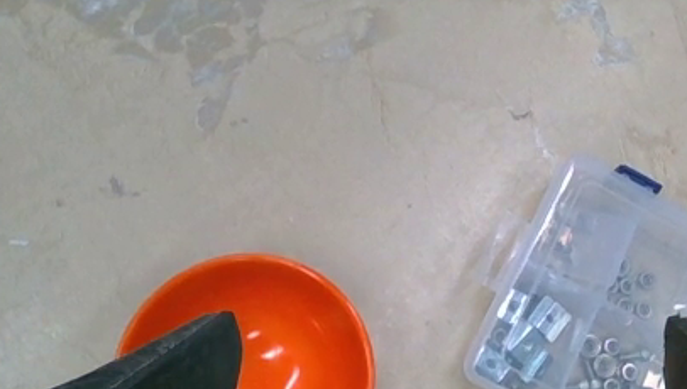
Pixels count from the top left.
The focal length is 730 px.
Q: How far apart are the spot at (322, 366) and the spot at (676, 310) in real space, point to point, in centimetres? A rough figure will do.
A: 20 cm
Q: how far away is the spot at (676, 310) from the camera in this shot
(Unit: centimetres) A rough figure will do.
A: 39 cm
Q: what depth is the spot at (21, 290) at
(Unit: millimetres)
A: 398 mm
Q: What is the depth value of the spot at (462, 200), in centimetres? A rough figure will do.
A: 41 cm
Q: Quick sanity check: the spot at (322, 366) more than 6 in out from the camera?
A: Yes
